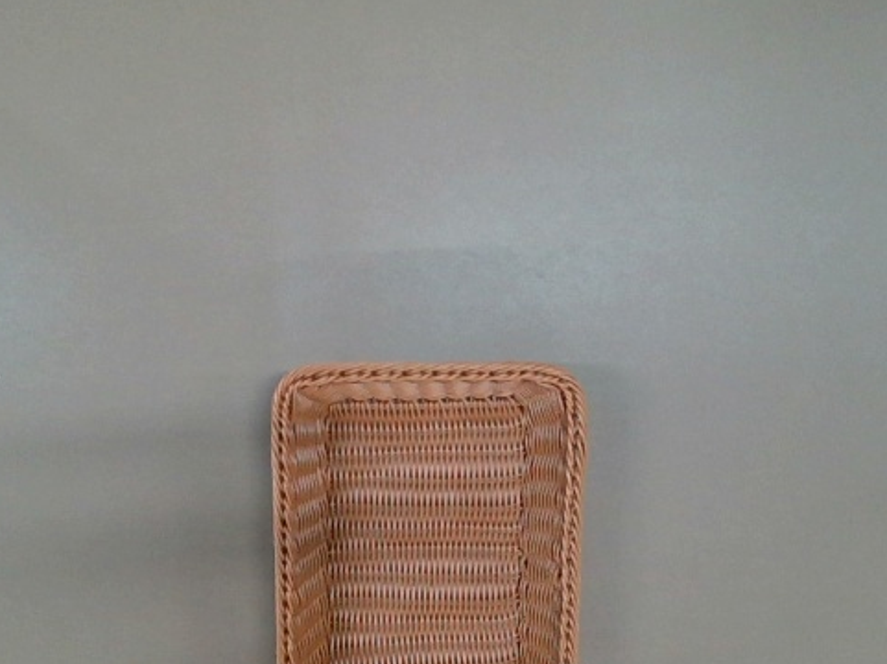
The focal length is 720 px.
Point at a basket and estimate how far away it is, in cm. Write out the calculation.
Pixel: (428, 480)
Opposite edges: (277, 567), (578, 567)
Size in the image = 578 − 277 = 301 px
Actual size ≈ 23.8 cm
Depth = focal length × actual size / size in the image = 720 × 23.8 / 301 = 56.9 cm
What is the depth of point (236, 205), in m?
0.576
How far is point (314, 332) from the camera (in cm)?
58.9
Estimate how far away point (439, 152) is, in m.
0.570
